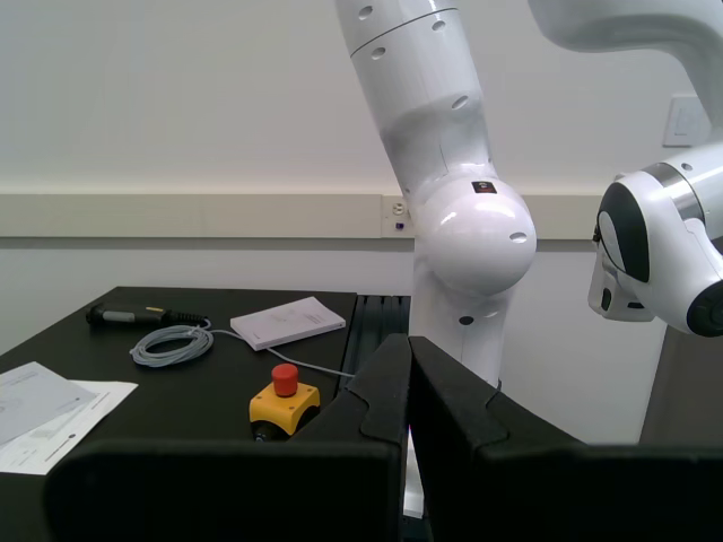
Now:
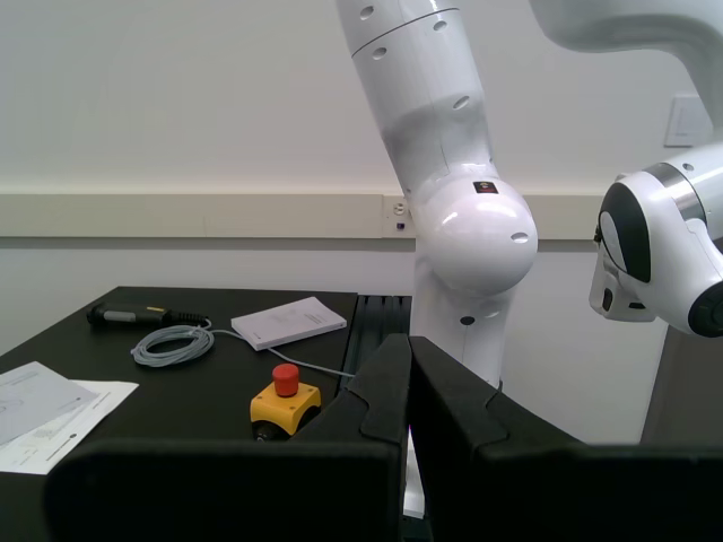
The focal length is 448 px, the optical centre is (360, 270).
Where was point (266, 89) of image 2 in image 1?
[239, 105]
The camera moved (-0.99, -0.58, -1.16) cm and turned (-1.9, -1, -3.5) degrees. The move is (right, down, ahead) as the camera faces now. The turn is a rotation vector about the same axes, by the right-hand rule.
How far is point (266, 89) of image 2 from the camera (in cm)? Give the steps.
Same point in image 1: (239, 105)
Lens distortion: small
Without the rotation = (239, 105) rotated by (1.9, 1, 3.5) degrees = (257, 82)
Shift in x = 257 - 266 = -9 px, too small to triangulate
Depth by eye ≈ 65.2 cm
